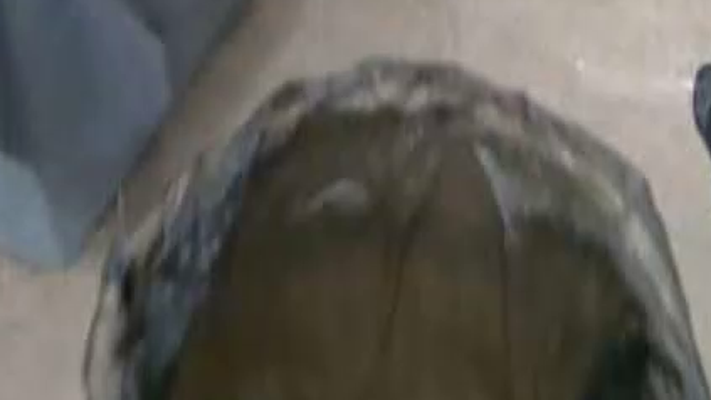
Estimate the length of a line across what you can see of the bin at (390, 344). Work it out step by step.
True size ≈ 24.1 cm
Edges: (85, 357), (693, 332)
Size in the image = √((693 - 85)² + (357 - 332)²) = 609 px
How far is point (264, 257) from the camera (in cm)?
44.3
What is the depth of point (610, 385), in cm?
35.3
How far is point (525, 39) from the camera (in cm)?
88.9
